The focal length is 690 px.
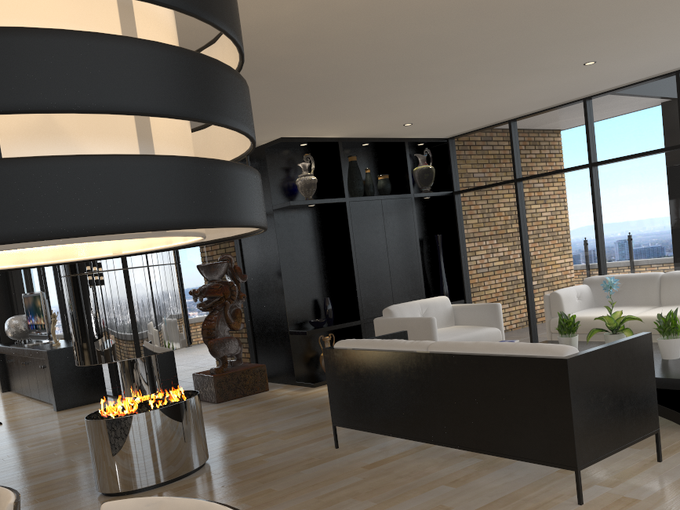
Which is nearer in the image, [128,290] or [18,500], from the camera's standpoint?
[18,500]

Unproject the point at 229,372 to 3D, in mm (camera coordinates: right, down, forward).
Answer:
(-1204, 1274, 7429)

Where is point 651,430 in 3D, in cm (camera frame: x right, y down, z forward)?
(174, 98, 382)

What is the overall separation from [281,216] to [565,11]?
407 cm

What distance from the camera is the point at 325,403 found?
662 centimetres

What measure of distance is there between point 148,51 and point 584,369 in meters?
3.27

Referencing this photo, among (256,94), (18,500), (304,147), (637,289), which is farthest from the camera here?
(304,147)

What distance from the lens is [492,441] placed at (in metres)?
3.79

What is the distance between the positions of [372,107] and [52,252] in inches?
240

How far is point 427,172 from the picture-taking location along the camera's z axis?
352 inches

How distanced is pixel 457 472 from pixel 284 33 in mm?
2830

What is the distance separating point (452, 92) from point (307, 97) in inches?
55.0

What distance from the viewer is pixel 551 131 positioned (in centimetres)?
800

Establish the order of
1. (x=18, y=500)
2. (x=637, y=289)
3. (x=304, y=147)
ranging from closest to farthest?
(x=18, y=500) → (x=637, y=289) → (x=304, y=147)

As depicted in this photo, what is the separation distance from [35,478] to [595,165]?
6.20m

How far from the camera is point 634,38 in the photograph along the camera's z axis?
5464mm

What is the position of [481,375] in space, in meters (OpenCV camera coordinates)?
(0.79, 0.67, 3.82)

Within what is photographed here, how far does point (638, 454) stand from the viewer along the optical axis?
13.3 ft

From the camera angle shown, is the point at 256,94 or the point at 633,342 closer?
the point at 633,342

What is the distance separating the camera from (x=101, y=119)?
2.13 feet

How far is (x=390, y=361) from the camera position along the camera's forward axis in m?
4.40

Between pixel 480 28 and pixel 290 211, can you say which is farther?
pixel 290 211

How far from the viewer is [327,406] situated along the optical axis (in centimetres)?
647
